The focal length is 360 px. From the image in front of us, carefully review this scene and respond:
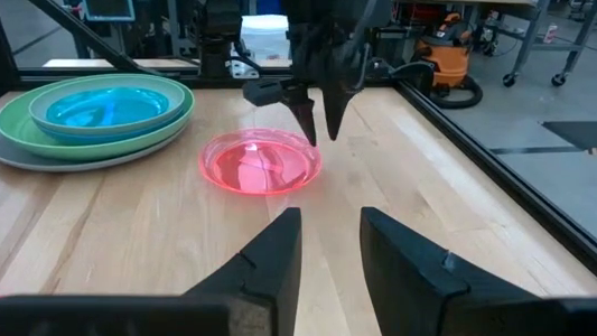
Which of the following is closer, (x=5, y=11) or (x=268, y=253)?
(x=268, y=253)

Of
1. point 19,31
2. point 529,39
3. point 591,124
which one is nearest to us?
point 591,124

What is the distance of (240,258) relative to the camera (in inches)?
2.85

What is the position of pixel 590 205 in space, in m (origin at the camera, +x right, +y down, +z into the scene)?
(1.555, 0.199, 1.943)

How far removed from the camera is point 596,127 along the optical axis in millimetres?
2778

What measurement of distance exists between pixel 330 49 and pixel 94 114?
354 millimetres

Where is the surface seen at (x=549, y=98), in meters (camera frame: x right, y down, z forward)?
(2.238, -0.626, 3.238)

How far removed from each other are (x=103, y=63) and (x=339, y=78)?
0.57 metres

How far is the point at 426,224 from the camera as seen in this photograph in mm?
398

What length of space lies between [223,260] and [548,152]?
2691 millimetres

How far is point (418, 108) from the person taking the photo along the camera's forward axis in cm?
66.4

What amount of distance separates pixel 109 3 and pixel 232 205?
253.8cm

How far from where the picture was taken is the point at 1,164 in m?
0.44

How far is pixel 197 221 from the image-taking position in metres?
0.38

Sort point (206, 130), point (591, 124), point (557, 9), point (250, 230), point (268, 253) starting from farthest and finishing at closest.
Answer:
point (557, 9) > point (591, 124) > point (206, 130) > point (250, 230) > point (268, 253)

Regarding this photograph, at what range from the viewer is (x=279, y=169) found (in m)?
0.47

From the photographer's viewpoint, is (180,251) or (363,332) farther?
(180,251)

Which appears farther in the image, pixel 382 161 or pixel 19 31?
pixel 19 31

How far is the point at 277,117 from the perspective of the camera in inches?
23.57

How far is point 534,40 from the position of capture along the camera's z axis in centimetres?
342.5

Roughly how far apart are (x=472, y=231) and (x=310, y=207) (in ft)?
0.57

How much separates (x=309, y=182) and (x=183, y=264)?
0.18 m

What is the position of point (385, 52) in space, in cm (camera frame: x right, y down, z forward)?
(72.5, -96.5, 301.0)
